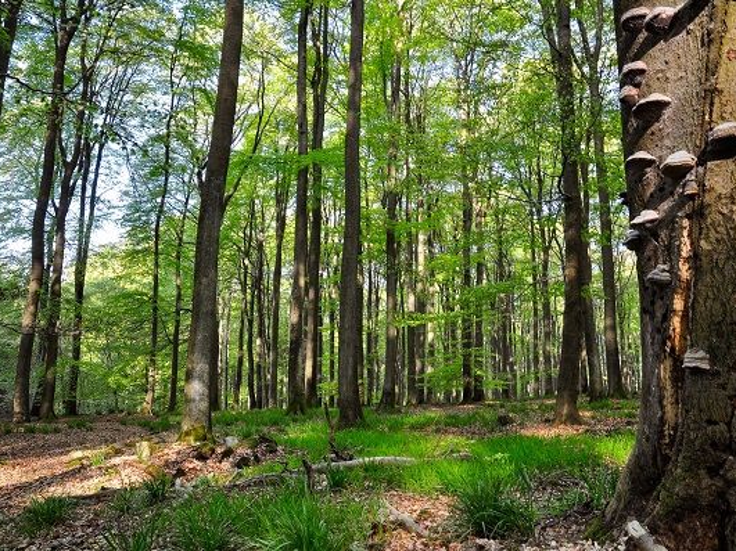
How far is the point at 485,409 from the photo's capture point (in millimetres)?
15661

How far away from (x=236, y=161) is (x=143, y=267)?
13851mm

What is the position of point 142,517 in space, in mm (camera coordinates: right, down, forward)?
(-1917, 2051, 4555)

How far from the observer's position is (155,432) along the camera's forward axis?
494 inches

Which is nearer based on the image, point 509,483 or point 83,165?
point 509,483

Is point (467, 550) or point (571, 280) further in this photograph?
point (571, 280)

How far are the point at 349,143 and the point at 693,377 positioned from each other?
9.24 meters

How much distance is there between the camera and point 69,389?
20.2 metres

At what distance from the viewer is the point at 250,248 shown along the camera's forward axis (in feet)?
90.5

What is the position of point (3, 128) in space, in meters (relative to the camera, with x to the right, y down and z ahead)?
(-7.90, -3.20, 11.58)

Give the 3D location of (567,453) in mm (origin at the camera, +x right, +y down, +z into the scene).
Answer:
(2018, 1801, 5504)

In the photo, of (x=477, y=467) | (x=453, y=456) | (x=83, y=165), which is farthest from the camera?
(x=83, y=165)

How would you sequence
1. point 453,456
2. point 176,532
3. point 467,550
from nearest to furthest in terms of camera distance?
point 467,550 < point 176,532 < point 453,456

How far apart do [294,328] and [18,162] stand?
1923 cm

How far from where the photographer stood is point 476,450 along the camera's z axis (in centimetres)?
611

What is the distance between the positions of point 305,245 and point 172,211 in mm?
11490

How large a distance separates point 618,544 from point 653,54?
2.31m

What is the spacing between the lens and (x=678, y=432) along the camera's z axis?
2365 millimetres

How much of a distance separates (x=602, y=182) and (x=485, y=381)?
36.8ft

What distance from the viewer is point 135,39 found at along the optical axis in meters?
18.6

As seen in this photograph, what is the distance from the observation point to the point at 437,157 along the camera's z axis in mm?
14815

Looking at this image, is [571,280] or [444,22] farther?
[444,22]

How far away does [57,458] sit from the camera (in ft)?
30.3
